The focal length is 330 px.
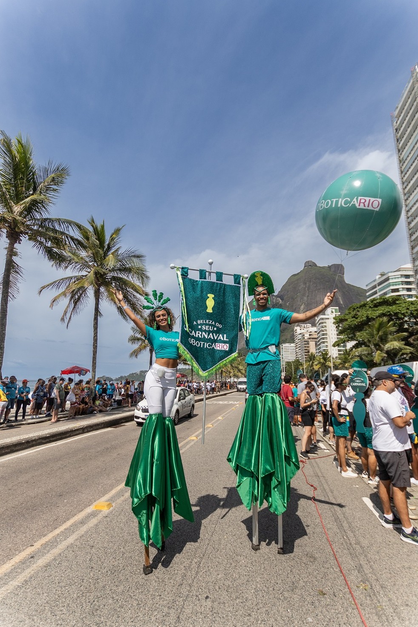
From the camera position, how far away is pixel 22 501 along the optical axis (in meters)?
4.37

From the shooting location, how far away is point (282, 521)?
3.37 meters

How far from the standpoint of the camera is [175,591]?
243cm

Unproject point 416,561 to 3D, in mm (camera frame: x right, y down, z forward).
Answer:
(1891, 2262, 2963)

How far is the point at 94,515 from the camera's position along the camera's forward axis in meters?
3.85

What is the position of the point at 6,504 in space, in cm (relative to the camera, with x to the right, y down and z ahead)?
(-264, 248, 425)

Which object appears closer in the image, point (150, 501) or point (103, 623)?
point (103, 623)

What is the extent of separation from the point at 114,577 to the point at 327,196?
6.29 meters

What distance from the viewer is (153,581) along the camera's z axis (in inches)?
101

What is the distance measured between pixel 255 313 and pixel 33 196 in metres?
12.7

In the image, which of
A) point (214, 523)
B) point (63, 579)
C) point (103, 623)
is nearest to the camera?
point (103, 623)

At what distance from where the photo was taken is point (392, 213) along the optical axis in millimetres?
5731

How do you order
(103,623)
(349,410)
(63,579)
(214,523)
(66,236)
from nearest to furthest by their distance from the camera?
1. (103,623)
2. (63,579)
3. (214,523)
4. (349,410)
5. (66,236)

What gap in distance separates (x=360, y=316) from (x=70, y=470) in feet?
137

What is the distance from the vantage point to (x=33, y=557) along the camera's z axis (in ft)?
9.51

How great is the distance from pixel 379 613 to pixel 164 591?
1506 millimetres

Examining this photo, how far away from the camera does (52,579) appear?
2.56 m

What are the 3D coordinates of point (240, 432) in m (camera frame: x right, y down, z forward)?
(0.32, 1.24, 3.40)

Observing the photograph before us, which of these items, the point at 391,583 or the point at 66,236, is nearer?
the point at 391,583

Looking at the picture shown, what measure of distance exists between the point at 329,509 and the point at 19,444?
706 cm

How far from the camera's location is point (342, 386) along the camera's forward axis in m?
6.81

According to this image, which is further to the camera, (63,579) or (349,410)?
(349,410)

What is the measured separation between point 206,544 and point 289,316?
8.00 ft
